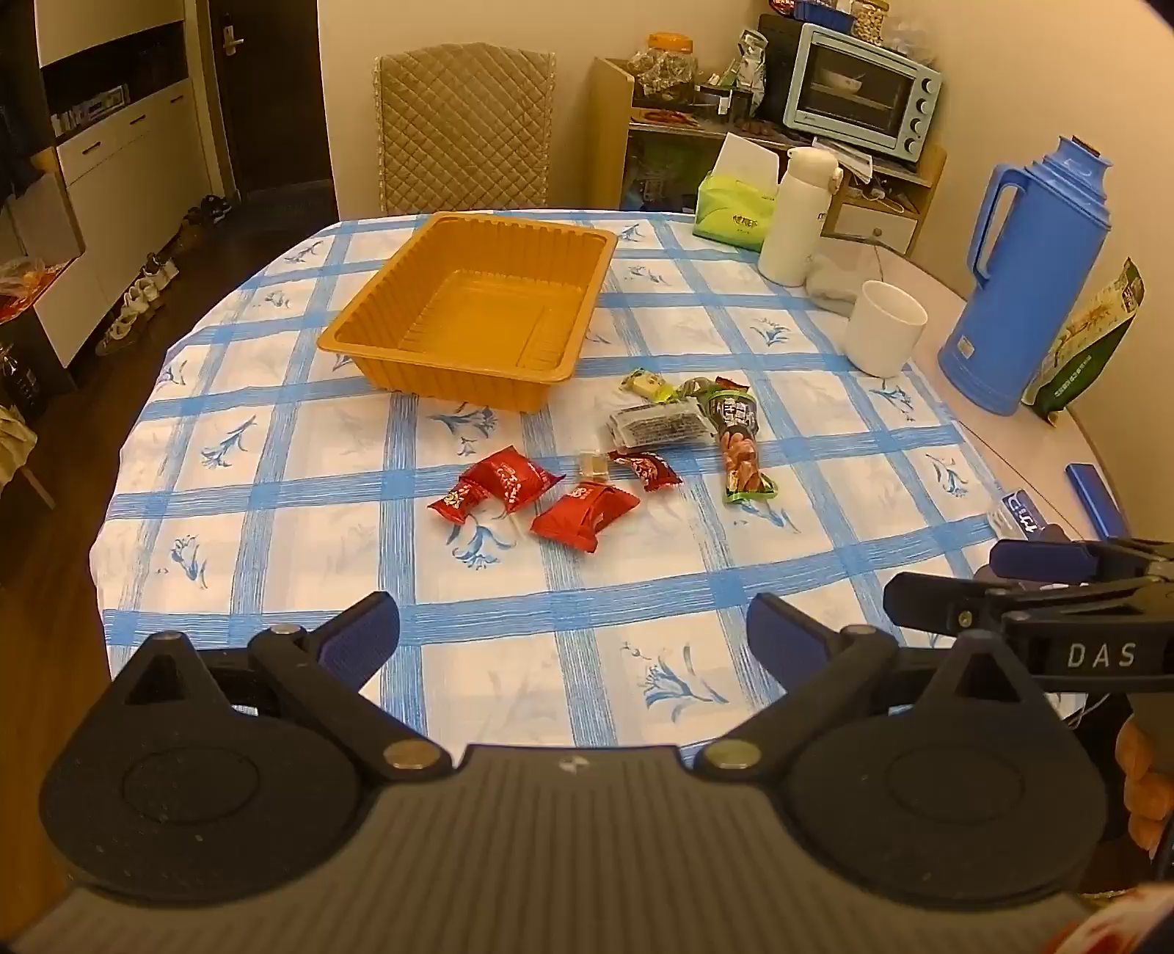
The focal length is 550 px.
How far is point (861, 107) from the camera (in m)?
1.050
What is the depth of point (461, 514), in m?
0.373
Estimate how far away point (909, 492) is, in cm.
43.3
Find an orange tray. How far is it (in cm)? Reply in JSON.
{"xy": [478, 312], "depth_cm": 55.3}
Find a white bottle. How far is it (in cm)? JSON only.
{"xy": [813, 173], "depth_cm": 53.6}
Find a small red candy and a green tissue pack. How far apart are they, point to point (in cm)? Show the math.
Small red candy: pixel (588, 508), depth ≈ 36.8 cm
Green tissue pack: pixel (735, 213), depth ≈ 67.9 cm
Offset across the image ≈ 43.2 cm
Depth offset = 67.9 - 36.8 = 31.1 cm
Straight-line distance = √(offset across the image² + depth offset²) = √(43.2² + 31.1²) = 53.2 cm
